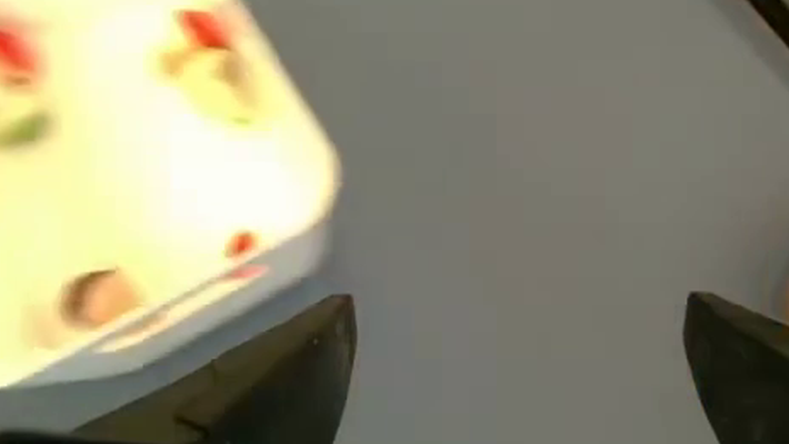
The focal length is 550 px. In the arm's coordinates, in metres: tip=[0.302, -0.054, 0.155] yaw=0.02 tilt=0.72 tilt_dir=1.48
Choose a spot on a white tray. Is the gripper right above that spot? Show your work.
White tray: at (126, 196)
Going straight down, the gripper lands at: (460, 385)
Offset right in the picture ≈ -0.161 m
Offset up in the picture ≈ 0.084 m
Picture right, in the arm's axes = (cos(yaw), sin(yaw)) = (cos(0.02), sin(0.02)) = (1.000, 0.020)
Picture up, in the arm's axes = (-sin(yaw), cos(yaw)) = (-0.020, 1.000)
Move = offset right * picture right + offset up * picture up = -0.161 * (1.000, 0.020) + 0.084 * (-0.020, 1.000) = (-0.163, 0.081) m
Target = tip + move = (0.302, -0.054) + (-0.163, 0.081) = (0.139, 0.027) m
Distance to move = sqrt((-0.163)^2 + 0.081^2) = 0.182 m
Lined up (within 0.02 m)? 0.182 >= 0.02, so no
